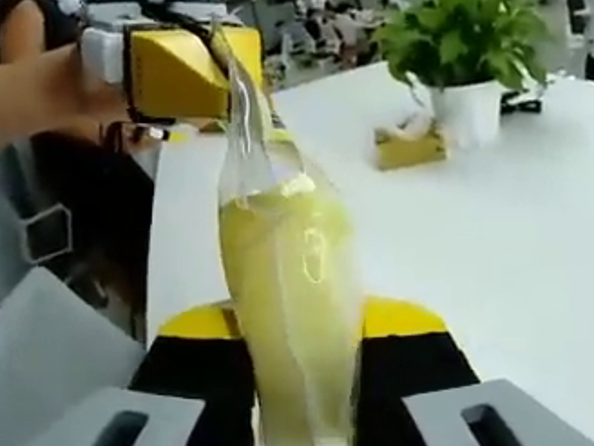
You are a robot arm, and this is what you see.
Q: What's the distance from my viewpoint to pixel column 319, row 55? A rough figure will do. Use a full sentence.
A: Pixel column 319, row 55 appears at a camera distance of 5.34 m.
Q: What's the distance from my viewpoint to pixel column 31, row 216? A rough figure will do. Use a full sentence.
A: Pixel column 31, row 216 appears at a camera distance of 1.61 m.
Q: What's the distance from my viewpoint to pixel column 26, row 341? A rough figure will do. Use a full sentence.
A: Pixel column 26, row 341 appears at a camera distance of 0.29 m.
